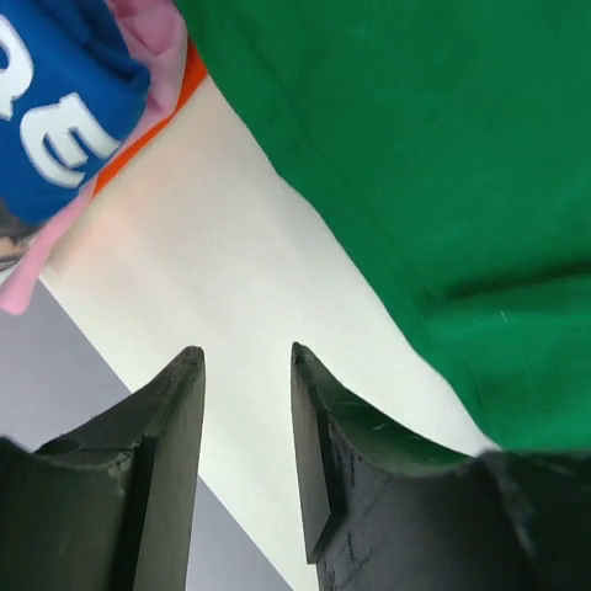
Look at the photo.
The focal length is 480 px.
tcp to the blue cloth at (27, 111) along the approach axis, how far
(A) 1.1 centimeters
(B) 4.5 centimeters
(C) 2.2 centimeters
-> B
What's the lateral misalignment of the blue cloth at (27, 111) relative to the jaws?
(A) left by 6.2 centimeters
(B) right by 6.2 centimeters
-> A
